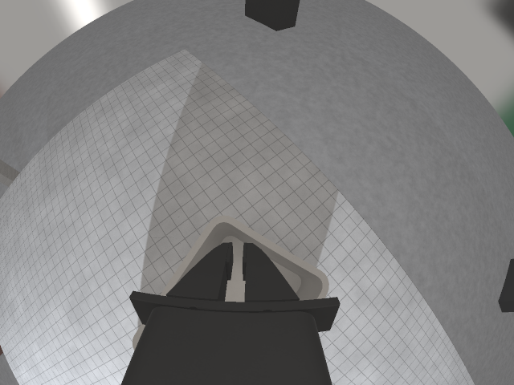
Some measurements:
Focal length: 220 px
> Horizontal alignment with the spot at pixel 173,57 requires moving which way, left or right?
Left.
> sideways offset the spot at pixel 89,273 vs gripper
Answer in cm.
22.6 cm left.
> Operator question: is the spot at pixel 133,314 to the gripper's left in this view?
Yes.
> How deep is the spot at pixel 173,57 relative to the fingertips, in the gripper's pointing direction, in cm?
33.2 cm.
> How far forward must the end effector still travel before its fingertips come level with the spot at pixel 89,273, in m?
0.052 m.
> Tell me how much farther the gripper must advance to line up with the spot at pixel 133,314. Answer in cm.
2.6 cm.
